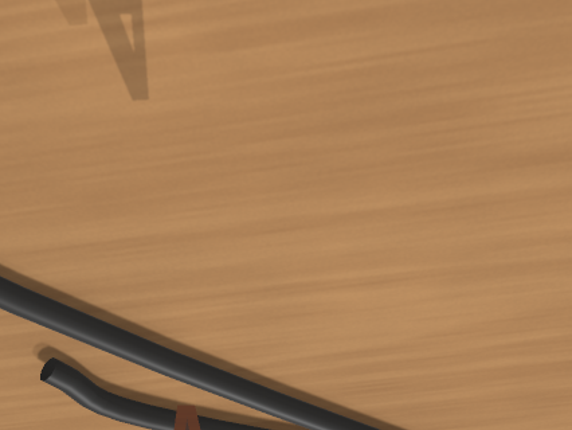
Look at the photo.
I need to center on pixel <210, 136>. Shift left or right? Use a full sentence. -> Relative to the end effector, pixel <210, 136> falls on the right.
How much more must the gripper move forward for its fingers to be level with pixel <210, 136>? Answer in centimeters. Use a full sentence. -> Measured along the approach axis, the fingertips are short of pixel <210, 136> by 4.0 centimeters.
